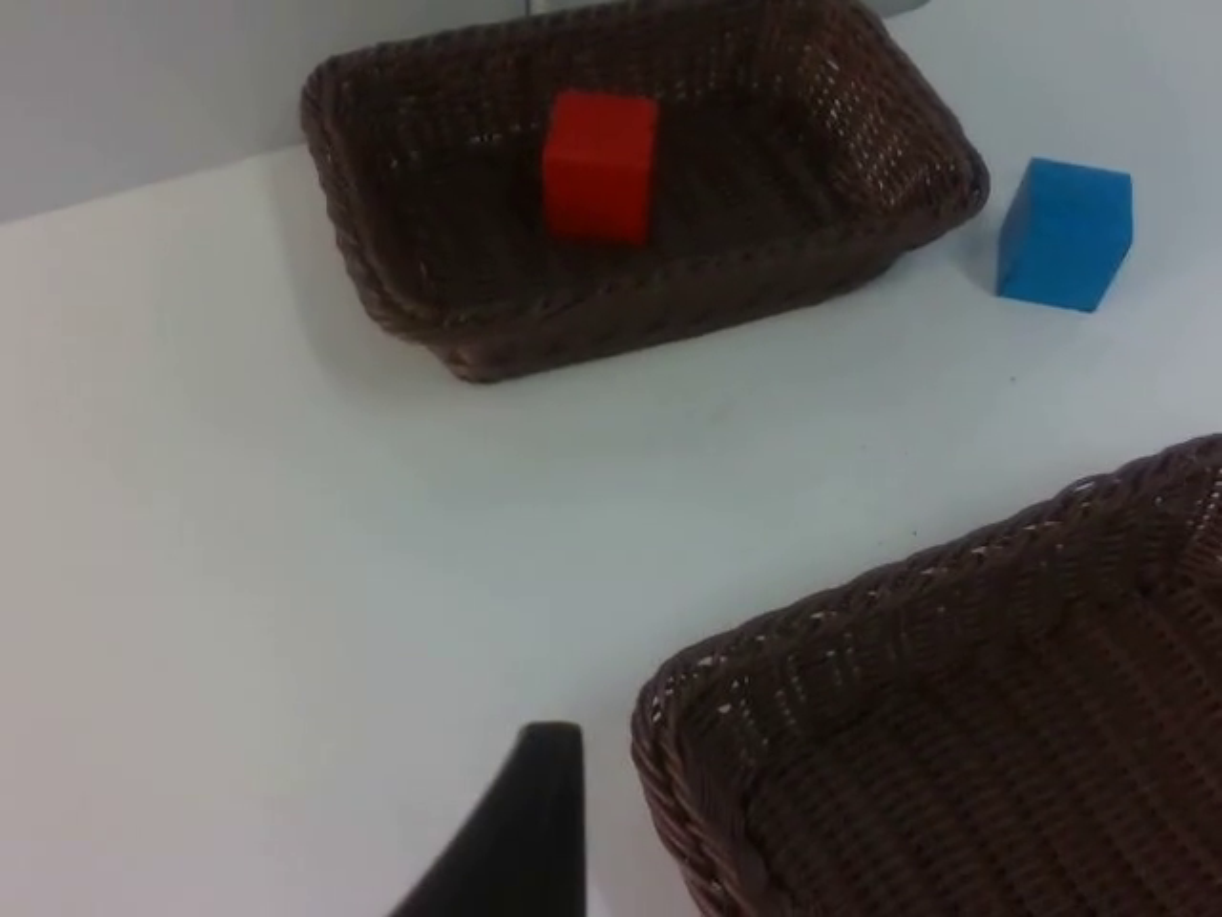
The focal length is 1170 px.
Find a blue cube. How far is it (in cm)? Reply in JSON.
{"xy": [1066, 234], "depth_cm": 55.2}
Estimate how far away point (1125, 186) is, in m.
0.57
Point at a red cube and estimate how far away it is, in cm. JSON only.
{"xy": [600, 142], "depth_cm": 54.4}
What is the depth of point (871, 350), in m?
0.57
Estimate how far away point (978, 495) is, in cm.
52.5
